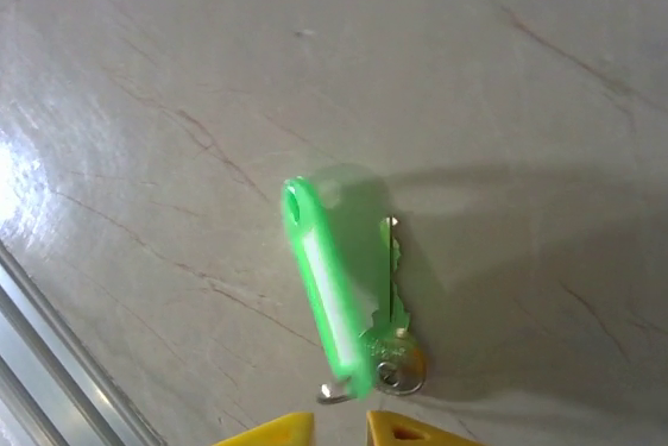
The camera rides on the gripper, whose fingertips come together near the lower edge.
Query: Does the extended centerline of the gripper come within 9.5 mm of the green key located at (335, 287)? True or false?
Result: false
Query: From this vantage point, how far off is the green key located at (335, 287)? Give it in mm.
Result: 101
